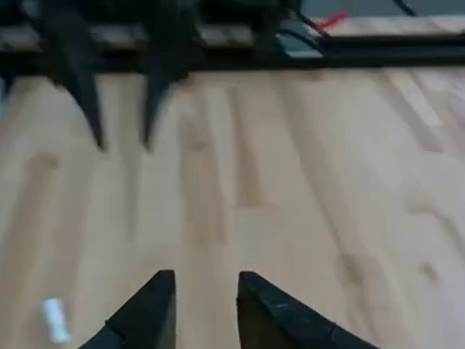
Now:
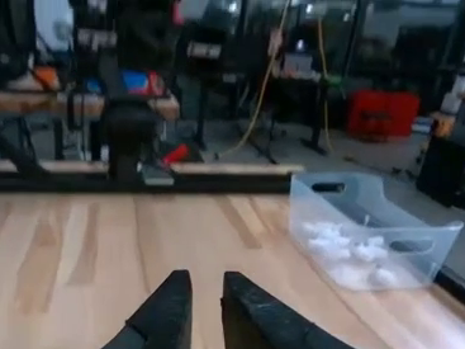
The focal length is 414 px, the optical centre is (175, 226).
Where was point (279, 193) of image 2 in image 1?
[451, 65]
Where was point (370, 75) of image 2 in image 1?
out of view
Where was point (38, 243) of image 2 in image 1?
[187, 146]
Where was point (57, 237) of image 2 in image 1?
[205, 137]
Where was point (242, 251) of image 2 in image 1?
[420, 157]
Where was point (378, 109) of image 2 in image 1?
out of view
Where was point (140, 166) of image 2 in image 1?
[280, 34]
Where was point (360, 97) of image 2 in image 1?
out of view
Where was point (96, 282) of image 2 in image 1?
[267, 201]
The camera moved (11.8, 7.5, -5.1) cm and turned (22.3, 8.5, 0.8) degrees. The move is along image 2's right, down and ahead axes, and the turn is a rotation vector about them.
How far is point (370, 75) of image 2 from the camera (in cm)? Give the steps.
Match in image 1: out of view, so can't triangulate
Estimated depth ≈ 456.1 cm
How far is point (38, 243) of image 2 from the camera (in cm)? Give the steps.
Match in image 1: (187, 146)
Lens distortion: small
Corrected for the turn = (187, 146) rotated by (-22.3, -8.5, -0.8) degrees = (125, 310)
Shift in x = 125 - 38 = 87 px
Pixels from centre = 125 - 175 = -50 px
Depth = (focal length · move right - pixels from centre · move ahead) / shift = (414 · 11.8 - (-50) · (-5.1)) / 87 = (4885.2 - 255) / 87 = 4630.2 / 87 = 53.2 cm
